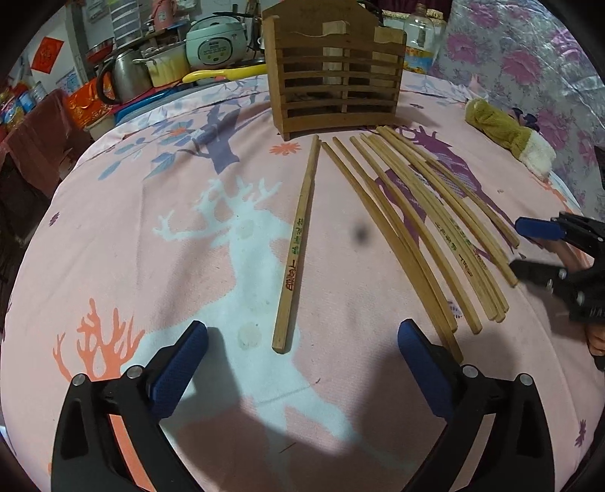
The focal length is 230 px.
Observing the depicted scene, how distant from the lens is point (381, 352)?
0.10 metres

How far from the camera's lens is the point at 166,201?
0.17m

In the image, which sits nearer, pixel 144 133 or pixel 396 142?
pixel 396 142

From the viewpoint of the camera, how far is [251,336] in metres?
0.11

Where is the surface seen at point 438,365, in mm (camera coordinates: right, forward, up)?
(50, 69, -40)

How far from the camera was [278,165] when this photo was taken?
18.9 cm

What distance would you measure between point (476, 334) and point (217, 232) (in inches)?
6.92

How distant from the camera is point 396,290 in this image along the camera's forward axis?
12.3 centimetres

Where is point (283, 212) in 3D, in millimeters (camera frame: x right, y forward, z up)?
(-14, 156, 31)

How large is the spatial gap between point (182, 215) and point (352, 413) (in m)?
0.17

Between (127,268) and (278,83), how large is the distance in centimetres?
20.2

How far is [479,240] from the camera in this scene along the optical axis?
0.476 ft

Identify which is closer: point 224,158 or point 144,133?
point 224,158

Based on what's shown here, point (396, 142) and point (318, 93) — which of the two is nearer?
point (318, 93)

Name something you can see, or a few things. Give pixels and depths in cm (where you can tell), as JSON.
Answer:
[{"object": "rice cooker", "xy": [216, 40]}, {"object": "slatted wooden holder", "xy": [335, 78], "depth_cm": 18.2}]

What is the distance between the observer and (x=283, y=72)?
164mm

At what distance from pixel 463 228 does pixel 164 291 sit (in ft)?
0.71

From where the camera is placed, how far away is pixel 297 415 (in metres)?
0.09
